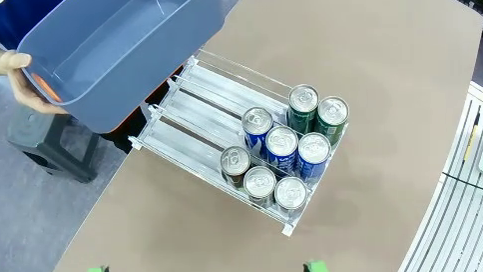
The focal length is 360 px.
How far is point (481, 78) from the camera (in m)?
1.462
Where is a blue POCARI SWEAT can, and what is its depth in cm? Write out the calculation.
Pixel: (313, 148)
Edges: (298, 155), (328, 158)
Apparent size = √((328 - 298)² + (158 - 155)²) = 30 px
True size ≈ 4.8 cm
Distance = focal length × true size / apparent size = 360 × 4.8 / 30 = 57.6 cm
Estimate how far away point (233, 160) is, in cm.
58.6
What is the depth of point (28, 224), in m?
1.745
